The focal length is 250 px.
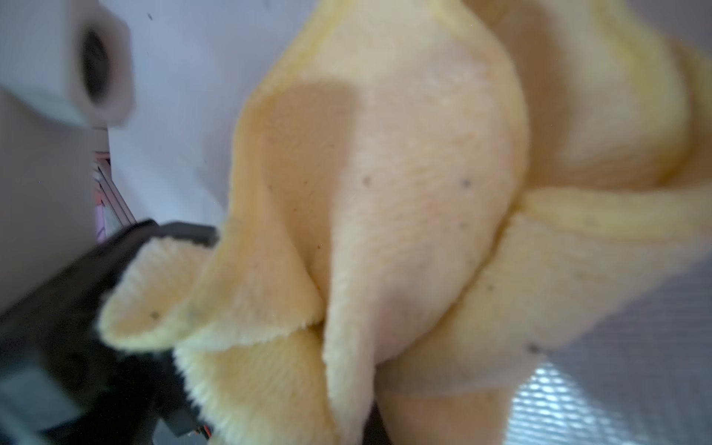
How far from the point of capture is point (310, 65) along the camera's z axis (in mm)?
62

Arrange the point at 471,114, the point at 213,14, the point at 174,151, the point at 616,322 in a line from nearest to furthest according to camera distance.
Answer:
the point at 471,114, the point at 616,322, the point at 213,14, the point at 174,151

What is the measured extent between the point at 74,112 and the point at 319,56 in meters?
0.069

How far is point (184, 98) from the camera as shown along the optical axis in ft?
0.624

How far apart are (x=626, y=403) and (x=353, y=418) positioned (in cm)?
8.2

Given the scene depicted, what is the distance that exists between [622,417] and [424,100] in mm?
105

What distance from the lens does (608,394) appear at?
7.5 centimetres

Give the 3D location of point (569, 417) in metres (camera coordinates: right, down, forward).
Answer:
(0.074, 0.060, 0.082)

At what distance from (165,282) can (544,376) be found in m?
0.120

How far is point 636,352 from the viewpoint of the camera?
0.230ft

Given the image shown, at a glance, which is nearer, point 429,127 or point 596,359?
point 429,127

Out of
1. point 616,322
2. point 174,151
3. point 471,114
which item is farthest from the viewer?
point 174,151

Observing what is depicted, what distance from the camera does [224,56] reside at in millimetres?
151

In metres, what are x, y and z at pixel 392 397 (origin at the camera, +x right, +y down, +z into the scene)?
(0.014, 0.050, 0.076)

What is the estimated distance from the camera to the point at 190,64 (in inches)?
6.96

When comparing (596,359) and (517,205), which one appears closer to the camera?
(517,205)

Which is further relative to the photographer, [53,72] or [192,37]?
[192,37]

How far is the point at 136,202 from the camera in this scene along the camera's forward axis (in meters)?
0.312

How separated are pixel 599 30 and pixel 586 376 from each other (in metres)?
0.089

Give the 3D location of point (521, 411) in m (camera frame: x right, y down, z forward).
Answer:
(0.064, 0.064, 0.091)

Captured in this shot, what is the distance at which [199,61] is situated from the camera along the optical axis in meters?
0.169

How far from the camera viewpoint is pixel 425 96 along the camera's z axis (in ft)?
0.174
